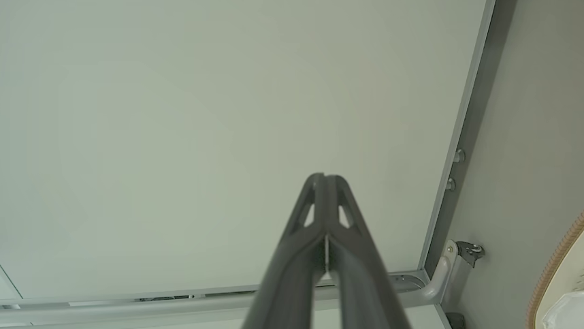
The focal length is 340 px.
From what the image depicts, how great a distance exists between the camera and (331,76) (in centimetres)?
68.3

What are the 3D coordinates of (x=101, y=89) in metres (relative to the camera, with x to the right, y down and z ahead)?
(-0.379, -0.149, 0.681)

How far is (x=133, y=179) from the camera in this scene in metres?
0.791

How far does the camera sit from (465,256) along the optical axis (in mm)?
779

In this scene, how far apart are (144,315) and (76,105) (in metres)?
0.534

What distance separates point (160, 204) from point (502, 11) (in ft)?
2.915

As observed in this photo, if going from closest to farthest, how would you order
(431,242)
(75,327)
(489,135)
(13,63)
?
(13,63) < (489,135) < (75,327) < (431,242)

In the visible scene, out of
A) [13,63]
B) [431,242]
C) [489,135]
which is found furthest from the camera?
[431,242]

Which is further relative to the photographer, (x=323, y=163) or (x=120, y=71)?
(x=323, y=163)

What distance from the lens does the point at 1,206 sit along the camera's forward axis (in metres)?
0.806

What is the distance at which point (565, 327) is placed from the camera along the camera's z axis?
422 millimetres

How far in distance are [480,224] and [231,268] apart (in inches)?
26.50

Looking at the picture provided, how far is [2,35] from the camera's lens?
2.013 ft

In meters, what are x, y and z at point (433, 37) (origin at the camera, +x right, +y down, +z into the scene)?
(0.284, -0.253, 0.642)

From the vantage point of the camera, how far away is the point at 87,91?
26.67 inches

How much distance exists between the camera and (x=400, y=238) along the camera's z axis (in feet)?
3.064

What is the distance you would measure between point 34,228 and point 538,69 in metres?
1.175

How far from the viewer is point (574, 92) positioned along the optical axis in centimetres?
51.1

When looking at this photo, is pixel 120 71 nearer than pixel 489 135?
Yes

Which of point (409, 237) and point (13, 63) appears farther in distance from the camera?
point (409, 237)

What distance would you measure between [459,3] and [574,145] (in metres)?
0.329

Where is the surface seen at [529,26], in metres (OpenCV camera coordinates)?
(0.459, -0.266, 0.602)

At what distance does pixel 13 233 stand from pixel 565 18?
1.270m
